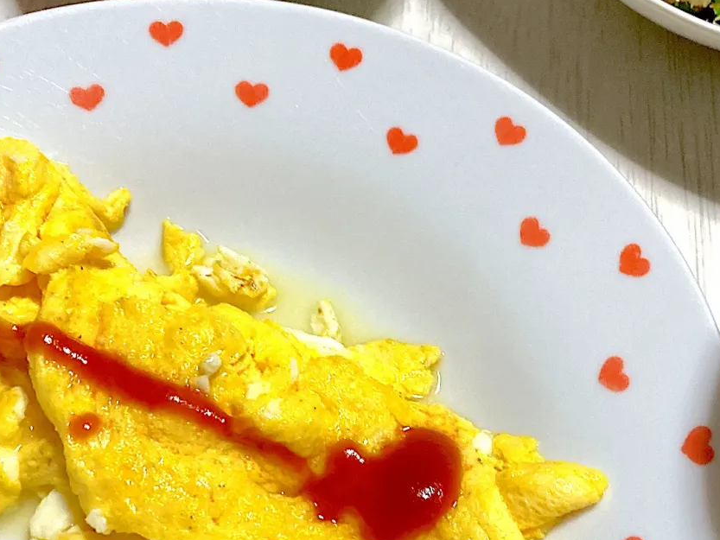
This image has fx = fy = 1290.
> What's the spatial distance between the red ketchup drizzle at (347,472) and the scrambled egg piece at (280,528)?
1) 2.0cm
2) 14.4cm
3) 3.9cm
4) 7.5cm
1) 2.0cm
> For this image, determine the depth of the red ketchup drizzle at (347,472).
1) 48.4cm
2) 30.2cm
2) 30.2cm
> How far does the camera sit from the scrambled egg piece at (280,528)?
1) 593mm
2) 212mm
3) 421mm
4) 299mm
4) 299mm
